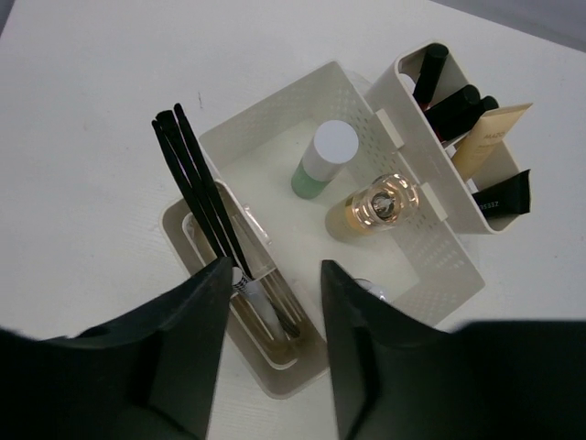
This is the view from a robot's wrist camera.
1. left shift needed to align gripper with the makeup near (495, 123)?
no
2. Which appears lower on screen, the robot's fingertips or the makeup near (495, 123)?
The robot's fingertips are lower in the 2D image.
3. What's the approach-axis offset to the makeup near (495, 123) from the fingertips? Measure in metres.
The makeup near (495, 123): 0.094 m.
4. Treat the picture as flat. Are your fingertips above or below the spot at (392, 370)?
In the picture, the fingertips are above the spot at (392, 370).
